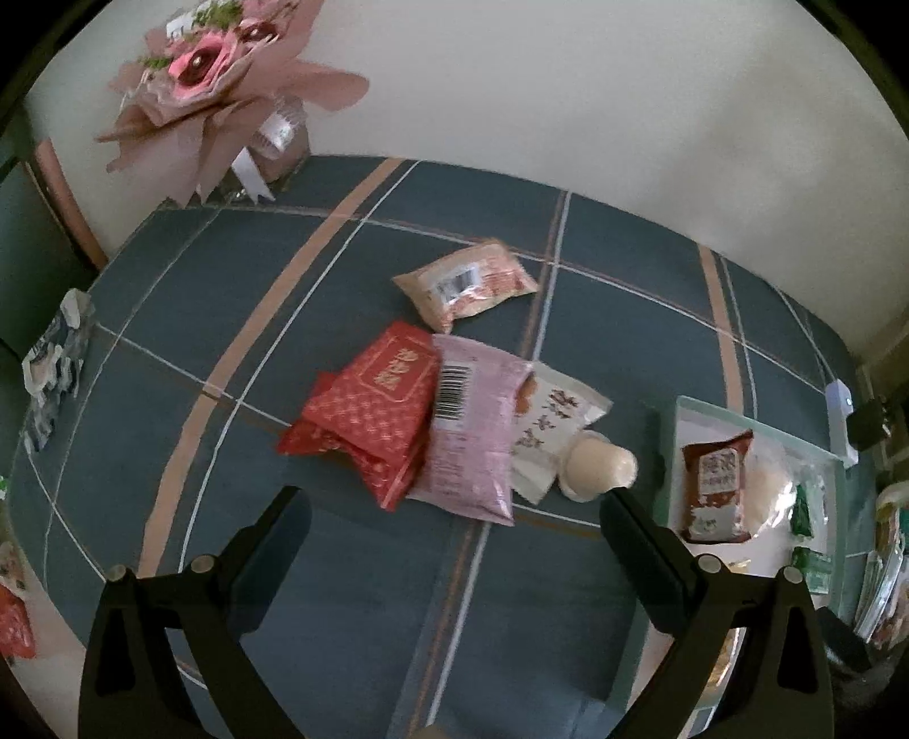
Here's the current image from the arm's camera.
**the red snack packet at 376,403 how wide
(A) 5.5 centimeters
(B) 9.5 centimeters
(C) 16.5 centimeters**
A

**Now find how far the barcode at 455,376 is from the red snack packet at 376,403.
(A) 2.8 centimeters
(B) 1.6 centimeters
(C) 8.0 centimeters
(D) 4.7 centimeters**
D

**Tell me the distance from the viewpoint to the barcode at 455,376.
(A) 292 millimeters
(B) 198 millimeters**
B

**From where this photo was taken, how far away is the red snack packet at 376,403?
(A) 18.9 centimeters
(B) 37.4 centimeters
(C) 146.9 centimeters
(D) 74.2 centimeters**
A

